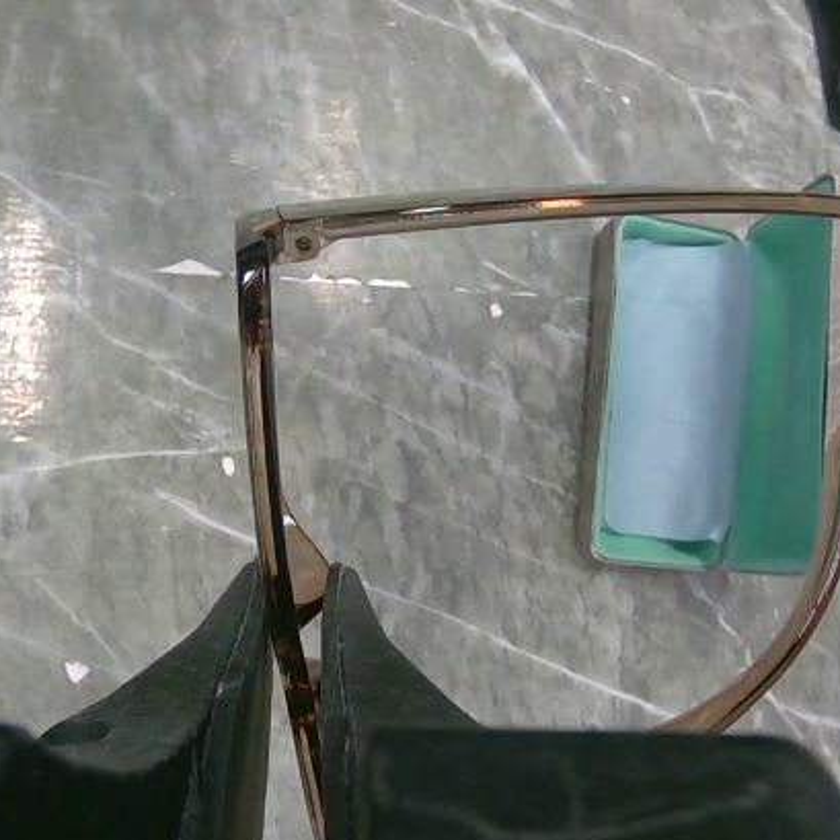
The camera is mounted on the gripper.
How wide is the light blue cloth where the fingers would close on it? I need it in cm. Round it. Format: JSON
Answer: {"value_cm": 6}
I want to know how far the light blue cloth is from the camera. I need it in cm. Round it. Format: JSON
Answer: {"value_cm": 38}
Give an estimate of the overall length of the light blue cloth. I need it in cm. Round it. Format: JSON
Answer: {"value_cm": 14}
